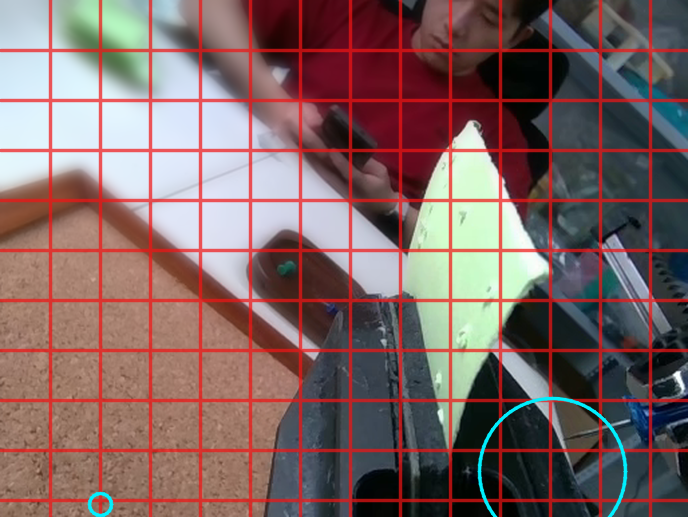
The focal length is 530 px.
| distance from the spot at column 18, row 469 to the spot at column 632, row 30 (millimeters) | 1515 |
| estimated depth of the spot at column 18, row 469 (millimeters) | 153 |
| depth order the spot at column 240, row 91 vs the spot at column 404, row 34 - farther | spot at column 404, row 34 |
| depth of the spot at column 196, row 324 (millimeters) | 257 |
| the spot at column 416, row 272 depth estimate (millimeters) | 88 |
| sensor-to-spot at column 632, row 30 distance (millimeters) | 1281 |
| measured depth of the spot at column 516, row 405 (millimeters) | 68 |
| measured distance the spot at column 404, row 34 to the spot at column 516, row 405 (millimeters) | 956 |
